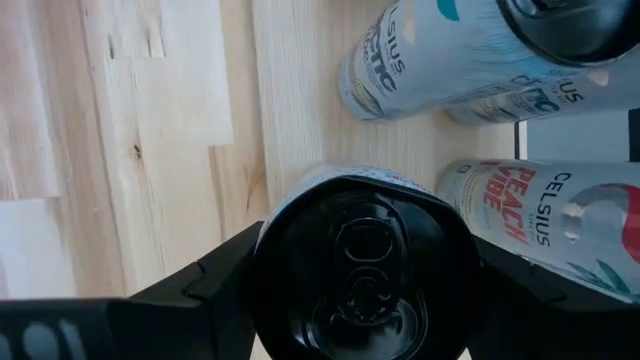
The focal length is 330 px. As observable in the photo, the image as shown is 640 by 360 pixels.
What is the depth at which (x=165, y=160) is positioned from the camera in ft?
0.66

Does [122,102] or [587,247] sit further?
[122,102]

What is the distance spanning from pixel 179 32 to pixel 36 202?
14.3 cm

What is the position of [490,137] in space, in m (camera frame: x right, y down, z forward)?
(0.128, -0.034, 0.247)

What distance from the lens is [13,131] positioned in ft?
0.67

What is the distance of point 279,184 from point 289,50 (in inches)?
3.49

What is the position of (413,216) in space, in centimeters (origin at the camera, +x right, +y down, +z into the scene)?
(2.2, 0.8, 7.9)

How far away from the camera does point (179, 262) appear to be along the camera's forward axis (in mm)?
206

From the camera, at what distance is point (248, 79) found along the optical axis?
0.21 metres

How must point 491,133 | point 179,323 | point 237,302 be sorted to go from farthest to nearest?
point 491,133 → point 237,302 → point 179,323

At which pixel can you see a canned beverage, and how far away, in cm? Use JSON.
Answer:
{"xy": [365, 264], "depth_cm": 7.9}

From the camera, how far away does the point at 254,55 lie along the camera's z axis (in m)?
0.21

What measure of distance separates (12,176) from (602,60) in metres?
0.30

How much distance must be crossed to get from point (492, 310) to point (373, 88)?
0.12m

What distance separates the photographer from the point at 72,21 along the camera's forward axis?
0.690 ft

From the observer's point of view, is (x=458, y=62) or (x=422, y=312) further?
(x=458, y=62)

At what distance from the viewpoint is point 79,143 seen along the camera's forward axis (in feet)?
0.68

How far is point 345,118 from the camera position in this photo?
0.735ft
